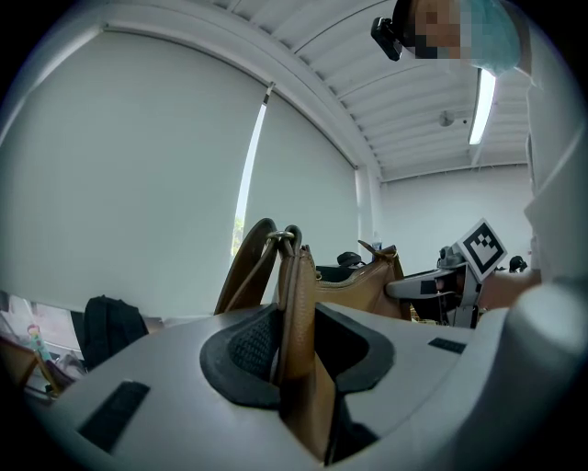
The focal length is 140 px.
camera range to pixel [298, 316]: 0.09 meters
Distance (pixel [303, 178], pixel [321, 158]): 0.51 meters
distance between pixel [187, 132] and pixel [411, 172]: 3.76 meters
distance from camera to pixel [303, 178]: 1.21 meters
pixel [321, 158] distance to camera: 1.48 meters
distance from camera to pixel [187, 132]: 0.54 meters
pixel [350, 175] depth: 2.13 meters
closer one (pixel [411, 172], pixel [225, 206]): pixel [225, 206]
